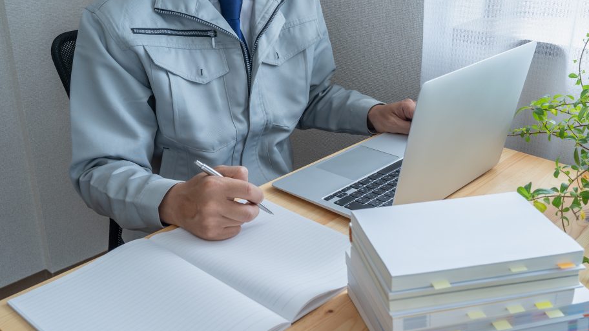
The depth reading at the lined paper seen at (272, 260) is 94.7 cm.
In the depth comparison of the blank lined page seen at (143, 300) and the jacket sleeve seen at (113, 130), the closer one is the blank lined page.
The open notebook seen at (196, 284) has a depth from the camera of 90.5 cm.
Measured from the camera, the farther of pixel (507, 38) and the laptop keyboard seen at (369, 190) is pixel (507, 38).
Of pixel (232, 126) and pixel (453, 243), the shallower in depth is pixel (453, 243).
